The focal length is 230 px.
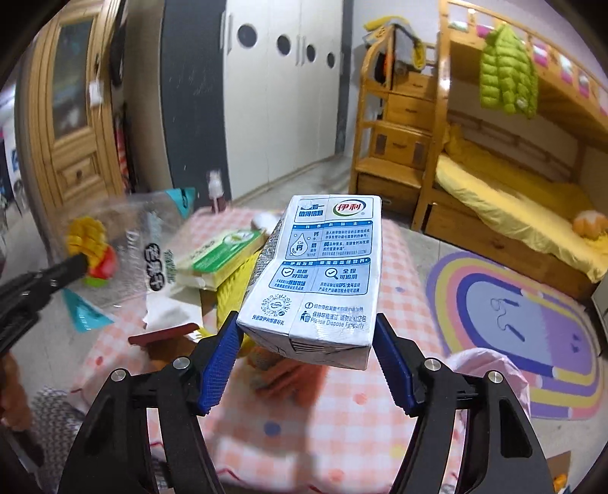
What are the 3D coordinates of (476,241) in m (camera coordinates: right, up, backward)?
(0.966, 0.099, -1.079)

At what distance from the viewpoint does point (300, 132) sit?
1722 mm

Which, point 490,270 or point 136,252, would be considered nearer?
point 136,252

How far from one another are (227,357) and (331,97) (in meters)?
2.445

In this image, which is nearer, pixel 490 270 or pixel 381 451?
pixel 381 451

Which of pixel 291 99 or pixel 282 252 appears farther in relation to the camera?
pixel 291 99

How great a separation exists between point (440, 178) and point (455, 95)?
1630mm

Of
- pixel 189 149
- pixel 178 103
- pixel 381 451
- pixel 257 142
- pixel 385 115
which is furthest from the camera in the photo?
pixel 385 115

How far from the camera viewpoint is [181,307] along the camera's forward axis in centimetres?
27.1

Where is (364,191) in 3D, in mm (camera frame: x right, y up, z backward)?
(375, 435, -1447)

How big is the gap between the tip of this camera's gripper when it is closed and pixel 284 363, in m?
0.084

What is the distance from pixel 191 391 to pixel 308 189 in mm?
1735

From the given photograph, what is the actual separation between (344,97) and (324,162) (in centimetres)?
82.3

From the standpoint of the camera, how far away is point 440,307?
82.1cm

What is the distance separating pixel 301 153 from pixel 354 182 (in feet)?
2.374

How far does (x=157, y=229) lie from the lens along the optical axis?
0.559ft

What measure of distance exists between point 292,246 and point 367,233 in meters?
0.044

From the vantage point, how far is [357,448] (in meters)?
0.153

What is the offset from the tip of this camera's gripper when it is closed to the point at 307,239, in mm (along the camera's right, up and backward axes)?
(-1, 48, -8)

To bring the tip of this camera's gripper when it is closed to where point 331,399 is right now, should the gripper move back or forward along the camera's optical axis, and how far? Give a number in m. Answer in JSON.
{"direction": "forward", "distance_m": 0.066}

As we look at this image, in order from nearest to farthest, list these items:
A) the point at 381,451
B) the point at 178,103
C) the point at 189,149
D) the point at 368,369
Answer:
the point at 381,451, the point at 368,369, the point at 178,103, the point at 189,149

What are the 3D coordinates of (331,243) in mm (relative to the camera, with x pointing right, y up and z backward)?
(13, 8, -130)

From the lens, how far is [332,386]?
206mm

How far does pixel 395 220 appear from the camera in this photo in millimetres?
1366

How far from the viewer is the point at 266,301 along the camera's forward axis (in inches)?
4.39

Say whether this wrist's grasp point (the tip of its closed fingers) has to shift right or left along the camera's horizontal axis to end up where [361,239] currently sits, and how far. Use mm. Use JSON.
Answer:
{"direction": "right", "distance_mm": 29}

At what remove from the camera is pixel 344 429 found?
0.170m
